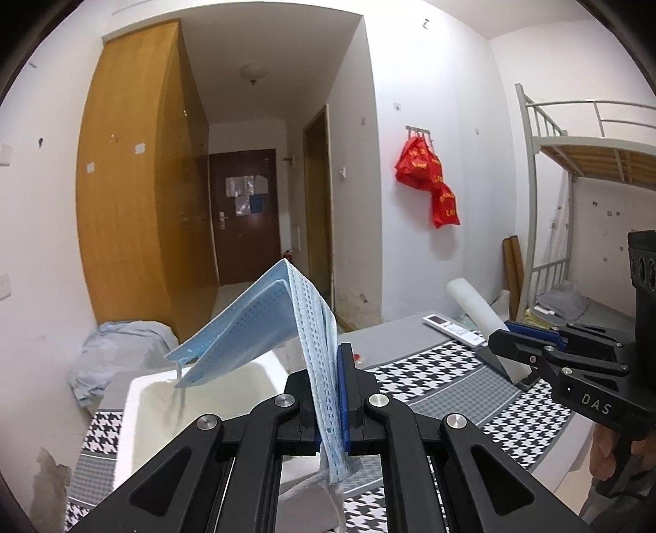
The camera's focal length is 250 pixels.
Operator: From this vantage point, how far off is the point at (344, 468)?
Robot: 0.07m.
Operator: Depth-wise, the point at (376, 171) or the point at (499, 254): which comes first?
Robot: The point at (376, 171).
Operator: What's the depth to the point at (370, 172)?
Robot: 1.43m.
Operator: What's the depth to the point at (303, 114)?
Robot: 2.48m.
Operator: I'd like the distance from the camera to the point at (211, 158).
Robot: 3.14m.
